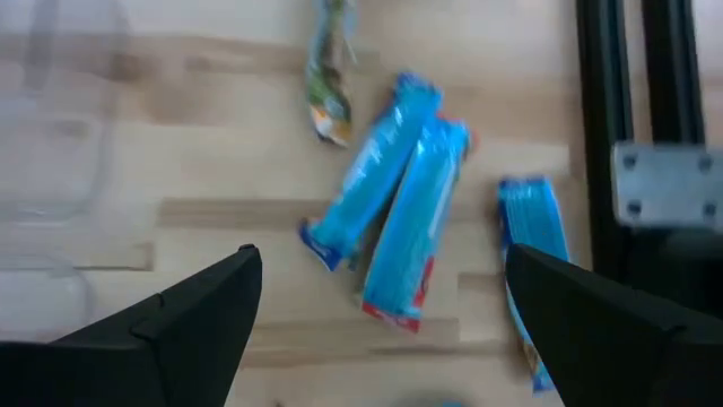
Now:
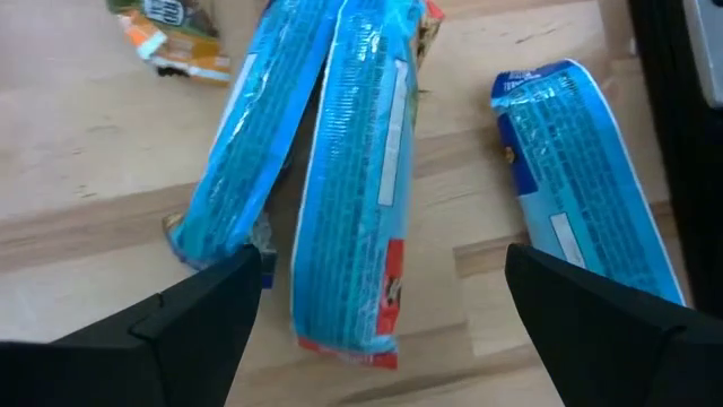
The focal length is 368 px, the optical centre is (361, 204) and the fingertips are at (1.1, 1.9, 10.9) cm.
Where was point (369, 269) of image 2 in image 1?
[417, 268]
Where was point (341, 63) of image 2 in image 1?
[422, 158]
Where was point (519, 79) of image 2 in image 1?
[513, 182]
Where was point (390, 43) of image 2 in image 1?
[449, 152]
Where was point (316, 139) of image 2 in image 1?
[399, 194]
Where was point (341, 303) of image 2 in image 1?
[397, 284]
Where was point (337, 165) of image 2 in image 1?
[409, 209]
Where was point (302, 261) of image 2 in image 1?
[379, 257]
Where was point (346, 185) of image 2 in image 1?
[413, 220]
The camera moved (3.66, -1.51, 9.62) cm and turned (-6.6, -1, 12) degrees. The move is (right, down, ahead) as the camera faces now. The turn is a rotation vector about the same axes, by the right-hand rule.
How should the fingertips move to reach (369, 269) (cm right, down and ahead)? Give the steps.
Match in image 1: (417, 268)
Lens distortion: small
Without the rotation = (417, 268) rotated by (6.6, 1, -12) degrees = (430, 212)
Parallax in x = 430 - 369 = 61 px
Pixels from centre = 430 - 361 = 69 px
Depth = (focal length × move right - pixels from centre × move ahead) / parallax = (368 × 3.66 - 69 × 9.62) / 61 = (1346.88 - 663.78) / 61 = 683.1 / 61 = 11.2 cm
Right of the camera = (x - centre x) × depth / focal length = (369 - 361) × 11.2 / 368 = 0.2 cm
Down from the camera = (y - centre y) × depth / focal length = (269 - 204) × 11.2 / 368 = 2.0 cm
Offset = (right, down, depth) - fingertips = (0.2, 2.0, 11.2) - (1.1, 1.9, 10.9) = (-0.9, 0.1, 0.3) cm
Between the fingers? yes
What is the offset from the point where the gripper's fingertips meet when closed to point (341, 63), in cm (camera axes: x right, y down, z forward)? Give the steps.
Match in image 1: (422, 158)
Lens distortion: small
Without the rotation = (422, 158) rotated by (6.6, 1, -12) degrees = (414, 101)
Parallax in x = 414 - 341 = 73 px
Pixels from centre = 414 - 361 = 53 px
Depth = (focal length × move right - pixels from centre × move ahead) / parallax = (368 × 3.66 - 53 × 9.62) / 73 = (1346.88 - 509.86) / 73 = 837.02 / 73 = 11.5 cm
Right of the camera = (x - centre x) × depth / focal length = (341 - 361) × 11.5 / 368 = -0.6 cm
Down from the camera = (y - centre y) × depth / focal length = (63 - 204) × 11.5 / 368 = -4.4 cm
Offset = (right, down, depth) - fingertips = (-0.6, -4.4, 11.5) - (1.1, 1.9, 10.9) = (-1.7, -6.3, 0.6) cm
Between the fingers? no
